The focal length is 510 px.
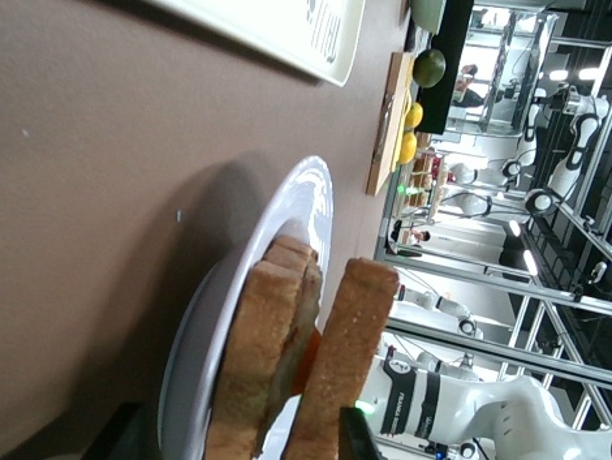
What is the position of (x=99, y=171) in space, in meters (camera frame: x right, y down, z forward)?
(-0.056, -0.016, 0.133)

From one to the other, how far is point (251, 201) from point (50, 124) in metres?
0.158

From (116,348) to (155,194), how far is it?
52mm

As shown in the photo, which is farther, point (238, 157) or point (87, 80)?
point (238, 157)

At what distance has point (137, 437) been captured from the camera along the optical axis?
143 millimetres

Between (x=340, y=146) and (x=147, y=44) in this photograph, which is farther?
(x=340, y=146)

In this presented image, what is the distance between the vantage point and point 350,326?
0.571ft

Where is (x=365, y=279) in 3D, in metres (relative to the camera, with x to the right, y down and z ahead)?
(0.020, 0.017, 0.176)

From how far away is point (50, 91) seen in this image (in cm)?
11.0

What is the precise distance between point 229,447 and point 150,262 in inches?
2.79

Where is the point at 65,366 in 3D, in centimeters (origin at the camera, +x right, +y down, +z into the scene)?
(-6.7, 3.8, 13.4)

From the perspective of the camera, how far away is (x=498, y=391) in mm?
852

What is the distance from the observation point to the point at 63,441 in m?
0.139

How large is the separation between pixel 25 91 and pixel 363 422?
0.397 ft

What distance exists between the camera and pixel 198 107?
184 mm

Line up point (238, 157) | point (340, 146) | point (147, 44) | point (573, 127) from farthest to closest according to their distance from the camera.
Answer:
point (573, 127) → point (340, 146) → point (238, 157) → point (147, 44)

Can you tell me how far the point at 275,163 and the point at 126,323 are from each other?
0.512 feet

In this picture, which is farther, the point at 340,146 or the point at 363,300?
the point at 340,146

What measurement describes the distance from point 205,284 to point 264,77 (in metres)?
0.108

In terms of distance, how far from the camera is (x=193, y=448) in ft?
0.494

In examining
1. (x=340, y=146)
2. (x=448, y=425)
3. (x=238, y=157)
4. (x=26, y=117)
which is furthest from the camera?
(x=448, y=425)

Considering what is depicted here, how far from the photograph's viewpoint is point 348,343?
174mm

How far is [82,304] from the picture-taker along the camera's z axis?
13.7 cm
